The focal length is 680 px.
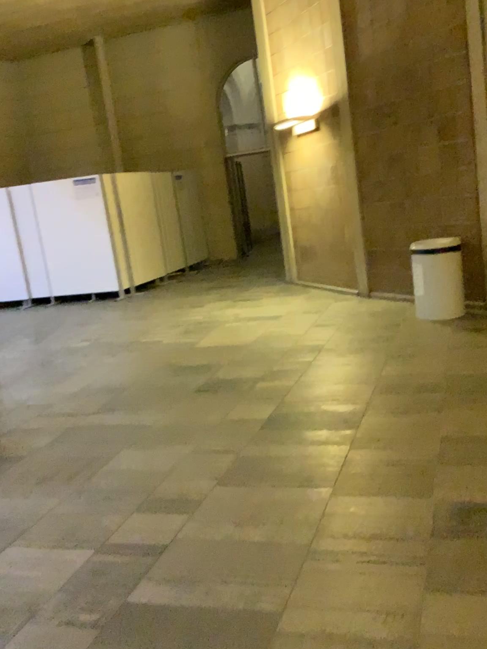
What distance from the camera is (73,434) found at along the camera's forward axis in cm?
439

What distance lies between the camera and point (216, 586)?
2497 mm

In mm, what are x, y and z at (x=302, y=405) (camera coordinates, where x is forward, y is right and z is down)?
(4390, 381, 530)

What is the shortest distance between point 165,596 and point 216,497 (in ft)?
2.57

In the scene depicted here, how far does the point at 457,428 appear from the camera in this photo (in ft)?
12.1

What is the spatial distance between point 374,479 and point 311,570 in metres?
0.80

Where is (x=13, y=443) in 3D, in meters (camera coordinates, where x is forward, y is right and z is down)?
(4.33, -1.45, 0.76)

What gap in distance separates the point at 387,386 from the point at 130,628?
2660 mm

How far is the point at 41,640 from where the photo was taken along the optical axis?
7.63ft

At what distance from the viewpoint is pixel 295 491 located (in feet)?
10.4

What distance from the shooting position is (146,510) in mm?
3193

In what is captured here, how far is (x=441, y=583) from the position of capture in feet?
7.56

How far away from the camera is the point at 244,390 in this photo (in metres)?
4.87

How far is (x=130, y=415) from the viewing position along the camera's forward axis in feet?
15.2

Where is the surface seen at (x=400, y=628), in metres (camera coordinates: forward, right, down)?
(2.12, 0.49, 0.95)
